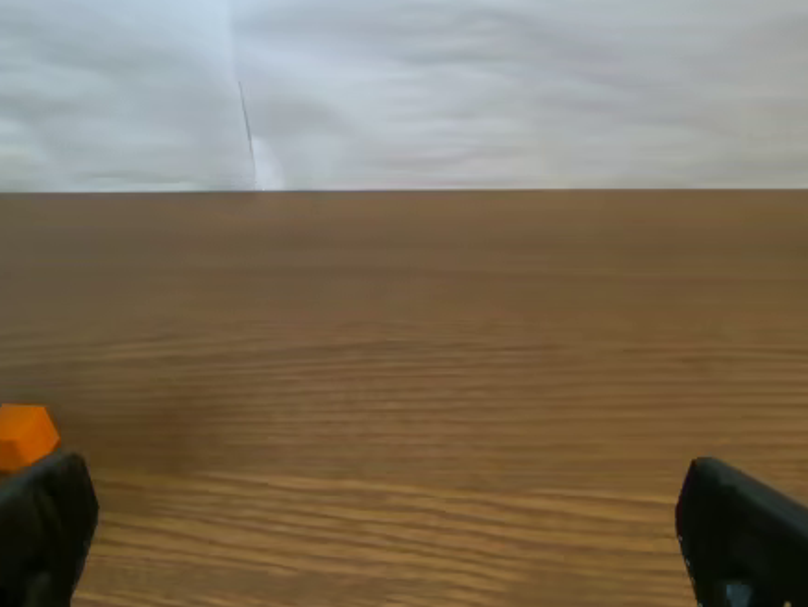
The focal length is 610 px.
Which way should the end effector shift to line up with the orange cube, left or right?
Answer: left
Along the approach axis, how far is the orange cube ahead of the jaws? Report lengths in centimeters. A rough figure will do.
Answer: 17 cm
